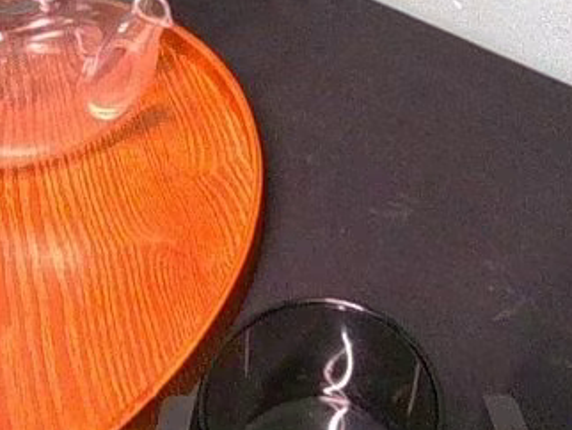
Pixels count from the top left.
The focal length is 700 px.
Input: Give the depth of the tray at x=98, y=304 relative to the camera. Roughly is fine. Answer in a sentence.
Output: Along the camera's viewing axis, the tray at x=98, y=304 is 28 centimetres out.
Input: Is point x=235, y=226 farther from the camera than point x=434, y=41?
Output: no
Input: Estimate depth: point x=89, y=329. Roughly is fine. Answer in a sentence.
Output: Judging by eye, point x=89, y=329 is 27 centimetres from the camera.
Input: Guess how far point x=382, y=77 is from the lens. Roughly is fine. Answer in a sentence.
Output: Seen from the camera, point x=382, y=77 lies at a depth of 38 centimetres.
